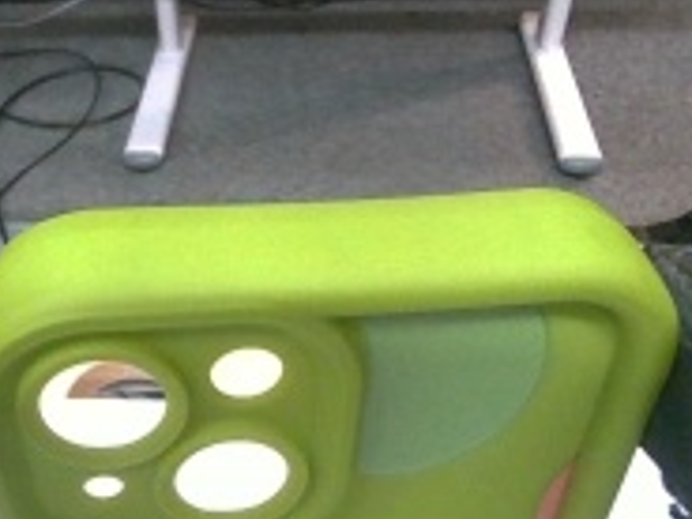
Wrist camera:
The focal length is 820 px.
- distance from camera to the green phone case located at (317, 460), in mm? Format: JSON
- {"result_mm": 84}
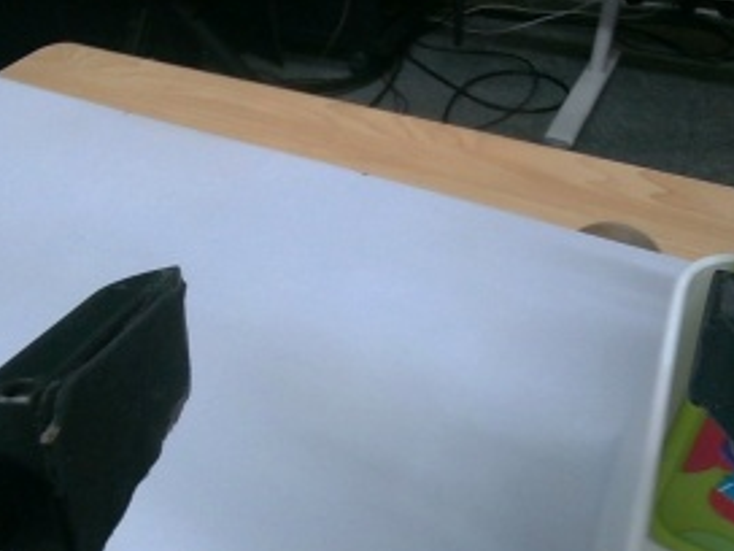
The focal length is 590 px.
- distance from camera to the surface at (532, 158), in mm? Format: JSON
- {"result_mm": 391}
